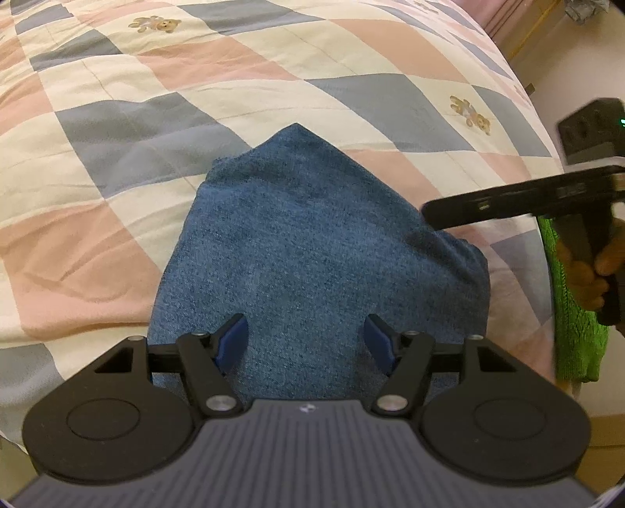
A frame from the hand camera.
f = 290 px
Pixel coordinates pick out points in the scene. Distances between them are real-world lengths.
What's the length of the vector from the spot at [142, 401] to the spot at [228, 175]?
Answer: approximately 16.5 centimeters
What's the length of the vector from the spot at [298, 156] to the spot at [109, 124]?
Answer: approximately 18.5 centimeters
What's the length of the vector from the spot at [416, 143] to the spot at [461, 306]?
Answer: approximately 18.5 centimeters
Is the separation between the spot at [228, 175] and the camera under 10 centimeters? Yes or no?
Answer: no
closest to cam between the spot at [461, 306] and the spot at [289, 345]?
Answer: the spot at [289, 345]
